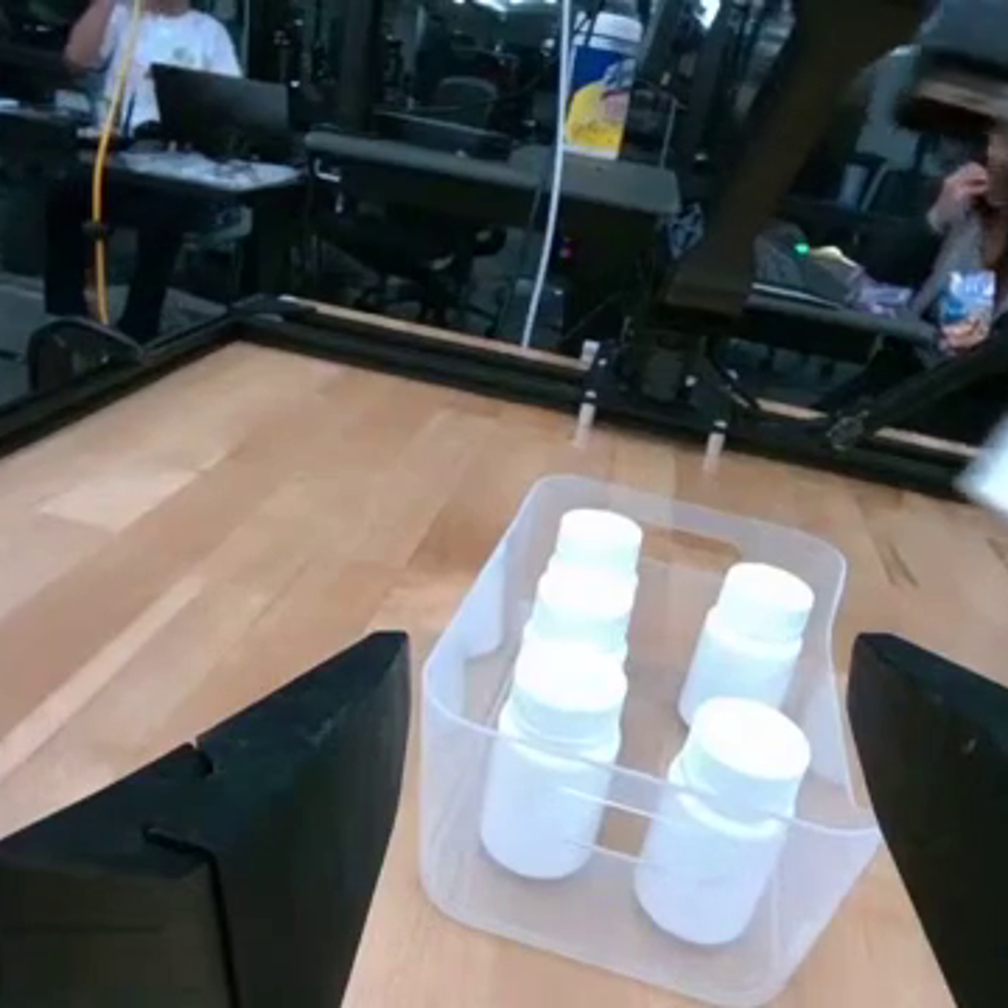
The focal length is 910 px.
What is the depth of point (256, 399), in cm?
66.8
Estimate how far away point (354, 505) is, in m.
0.537
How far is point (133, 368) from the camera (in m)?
0.639
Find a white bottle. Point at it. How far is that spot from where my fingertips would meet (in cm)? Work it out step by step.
Where the fingertips would meet: pixel (610, 671), depth ≈ 11.0 cm
White bottle: pixel (715, 844), depth ≈ 24.6 cm
Ahead = object depth - fingertip depth = 24.6 - 11.0 = 13.6 cm
Right of the fingertips ≈ 4.1 cm
Down from the fingertips ≈ 7.1 cm
Distance = √(ahead² + right² + down²) = √(13.6² + 4.1² + 7.1²) = 15.9 cm
